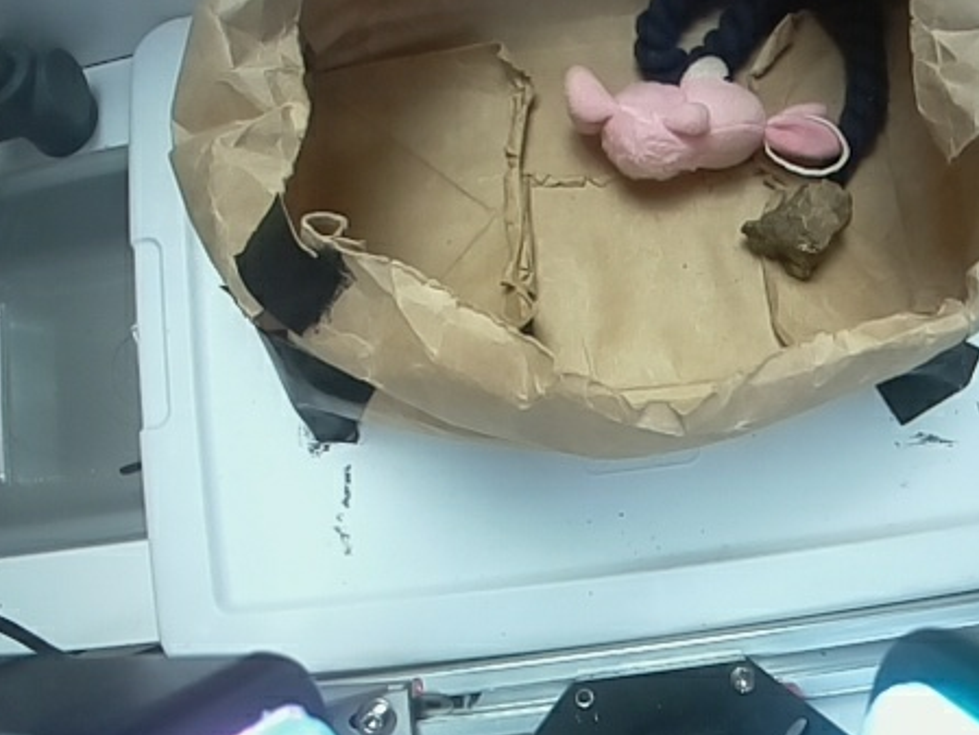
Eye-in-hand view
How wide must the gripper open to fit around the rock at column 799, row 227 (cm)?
around 3 centimetres
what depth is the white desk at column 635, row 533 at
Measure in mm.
around 284 millimetres
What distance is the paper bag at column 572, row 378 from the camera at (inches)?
around 6 inches
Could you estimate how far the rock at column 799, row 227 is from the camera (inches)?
around 10 inches
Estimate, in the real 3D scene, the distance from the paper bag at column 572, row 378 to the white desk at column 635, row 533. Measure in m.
around 0.14 metres
